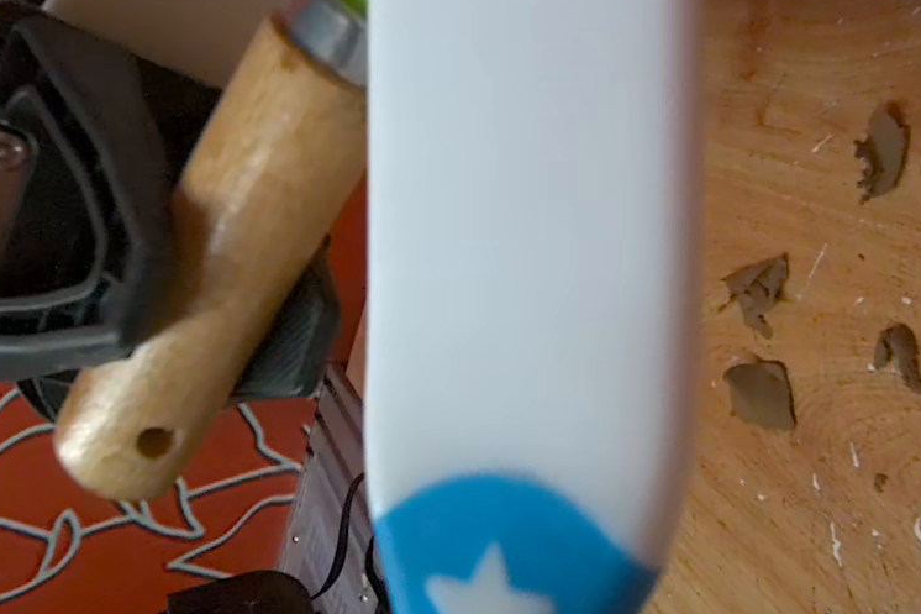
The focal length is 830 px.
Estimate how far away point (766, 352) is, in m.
0.302
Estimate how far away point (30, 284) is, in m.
0.156
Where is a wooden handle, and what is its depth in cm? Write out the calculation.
Position in the image: (280, 153)
Edge pixels: (106, 497), (325, 69)
Size in the image = √((325 − 106)² + (497 − 69)²) = 481 px
True size ≈ 7.6 cm
Depth = focal length × true size ÷ size in the image = 830 × 7.6 ÷ 481 = 13.1 cm
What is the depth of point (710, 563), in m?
0.306
